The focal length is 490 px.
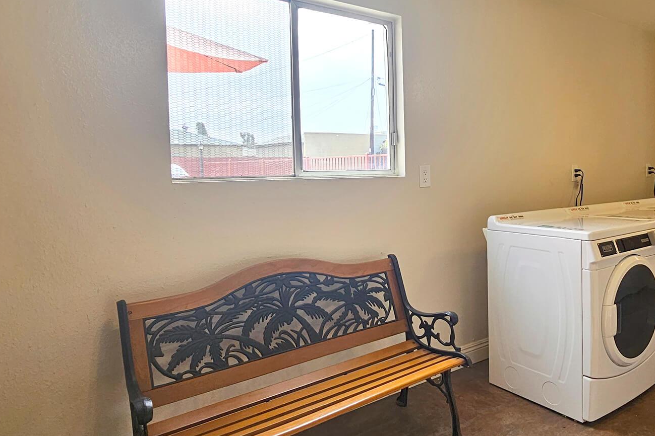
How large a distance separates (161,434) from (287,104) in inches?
55.2

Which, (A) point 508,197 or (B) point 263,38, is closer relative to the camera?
(B) point 263,38

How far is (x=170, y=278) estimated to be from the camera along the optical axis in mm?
2064

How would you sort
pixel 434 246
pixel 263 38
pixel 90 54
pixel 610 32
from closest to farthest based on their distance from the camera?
pixel 90 54 → pixel 263 38 → pixel 434 246 → pixel 610 32

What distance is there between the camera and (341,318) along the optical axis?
7.50 feet

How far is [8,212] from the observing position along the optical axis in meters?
1.82

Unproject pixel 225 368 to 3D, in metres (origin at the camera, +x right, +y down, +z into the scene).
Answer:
(-0.37, 0.57, 2.02)

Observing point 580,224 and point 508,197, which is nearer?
point 580,224

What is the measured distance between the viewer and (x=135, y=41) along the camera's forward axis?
1.95 metres

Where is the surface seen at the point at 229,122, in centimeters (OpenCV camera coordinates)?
(-40, -42, 219)

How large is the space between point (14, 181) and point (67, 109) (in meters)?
0.29

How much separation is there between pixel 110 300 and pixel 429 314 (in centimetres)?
133

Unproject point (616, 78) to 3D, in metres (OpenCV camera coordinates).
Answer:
(2.36, -1.14, 3.56)

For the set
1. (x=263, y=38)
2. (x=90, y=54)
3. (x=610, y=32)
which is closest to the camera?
(x=90, y=54)

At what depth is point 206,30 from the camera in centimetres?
214

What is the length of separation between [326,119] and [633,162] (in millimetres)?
2916

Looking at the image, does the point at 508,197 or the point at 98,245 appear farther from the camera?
the point at 508,197

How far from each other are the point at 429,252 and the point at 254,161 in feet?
3.60

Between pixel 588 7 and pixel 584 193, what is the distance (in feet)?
4.56

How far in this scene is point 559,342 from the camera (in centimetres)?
219

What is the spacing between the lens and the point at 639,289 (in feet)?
7.14

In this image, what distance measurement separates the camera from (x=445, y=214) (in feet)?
8.99

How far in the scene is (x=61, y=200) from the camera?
1882 millimetres
